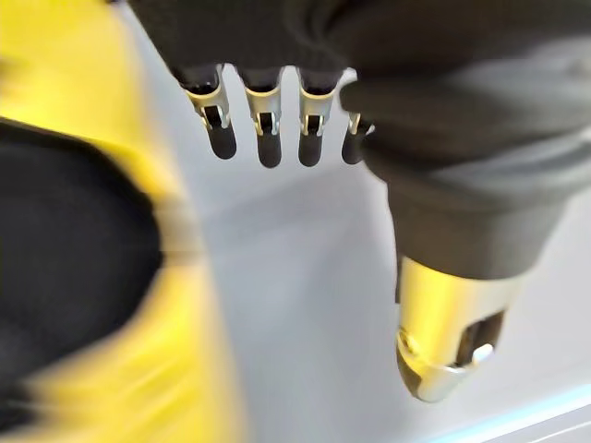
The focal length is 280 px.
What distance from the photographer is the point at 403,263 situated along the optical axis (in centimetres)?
12.8

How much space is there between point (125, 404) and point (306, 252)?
1.290ft

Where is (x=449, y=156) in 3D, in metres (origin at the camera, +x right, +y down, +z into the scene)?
(0.042, -0.021, 0.081)

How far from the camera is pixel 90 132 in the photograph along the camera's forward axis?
0.640 ft

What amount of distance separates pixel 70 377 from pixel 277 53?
0.205 metres

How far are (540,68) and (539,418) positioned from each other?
75.1 centimetres

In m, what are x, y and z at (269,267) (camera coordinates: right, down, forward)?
(-0.067, 0.073, 0.537)

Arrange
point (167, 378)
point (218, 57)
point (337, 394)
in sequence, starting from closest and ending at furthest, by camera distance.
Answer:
point (218, 57) → point (167, 378) → point (337, 394)

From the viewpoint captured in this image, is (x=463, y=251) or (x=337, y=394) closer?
(x=463, y=251)

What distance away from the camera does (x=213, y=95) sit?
115 millimetres

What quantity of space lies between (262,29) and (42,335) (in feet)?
0.658

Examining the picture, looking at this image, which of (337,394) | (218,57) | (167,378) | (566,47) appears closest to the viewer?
(566,47)

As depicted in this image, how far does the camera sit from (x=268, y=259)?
1.769 ft

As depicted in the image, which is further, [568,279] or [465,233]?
[568,279]

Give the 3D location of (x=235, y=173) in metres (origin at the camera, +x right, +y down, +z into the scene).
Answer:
(-0.135, -0.111, 0.553)

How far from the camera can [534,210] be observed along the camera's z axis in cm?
8.4

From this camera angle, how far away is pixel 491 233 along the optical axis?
0.091m

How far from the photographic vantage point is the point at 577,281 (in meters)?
0.561

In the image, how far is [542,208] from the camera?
83 millimetres

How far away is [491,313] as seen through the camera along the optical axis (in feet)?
0.388

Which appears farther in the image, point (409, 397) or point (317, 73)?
point (409, 397)

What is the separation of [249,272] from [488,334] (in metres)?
0.448

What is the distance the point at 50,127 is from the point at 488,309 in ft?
0.881
